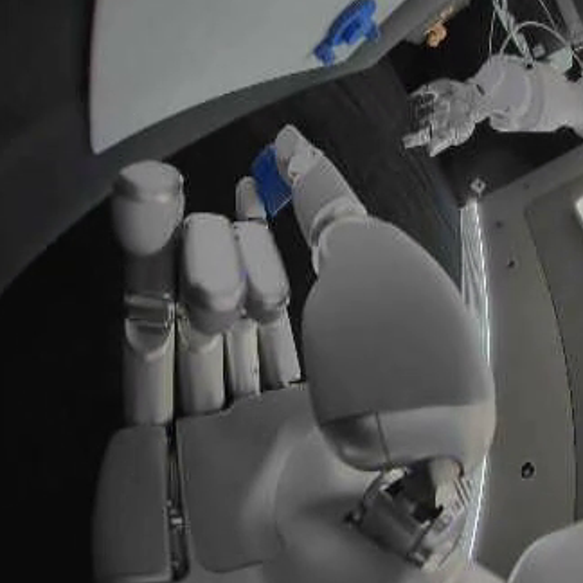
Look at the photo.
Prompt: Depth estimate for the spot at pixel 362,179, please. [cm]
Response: approx. 114.1 centimetres

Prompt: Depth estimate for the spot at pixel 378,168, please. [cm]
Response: approx. 127.2 centimetres

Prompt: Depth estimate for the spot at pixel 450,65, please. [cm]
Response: approx. 164.5 centimetres

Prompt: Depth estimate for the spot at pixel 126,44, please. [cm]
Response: approx. 6.2 centimetres

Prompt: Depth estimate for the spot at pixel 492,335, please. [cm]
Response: approx. 163.2 centimetres

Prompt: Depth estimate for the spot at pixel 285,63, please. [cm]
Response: approx. 19.0 centimetres

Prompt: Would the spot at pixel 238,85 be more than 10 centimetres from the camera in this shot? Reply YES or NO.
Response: YES

